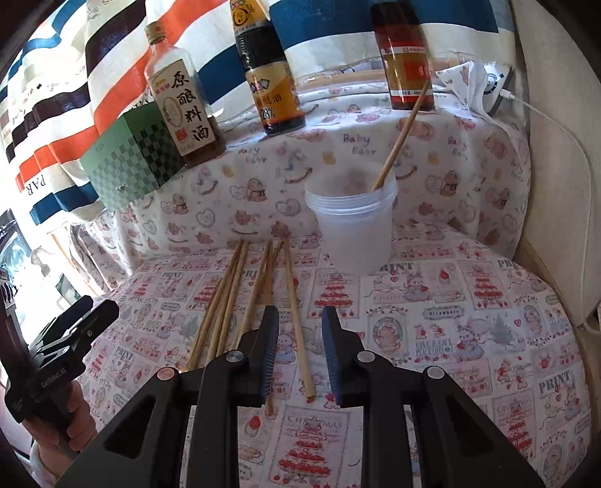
> In the wrist camera image, which vertical direction is the bear-print cloth @ (449, 304) from the translucent plastic cup? Reply with down or up.
Down.
> If the robot picked up the translucent plastic cup, would it need to carry it left or right to reach the bear-print cloth @ (449, 304)?
Right.
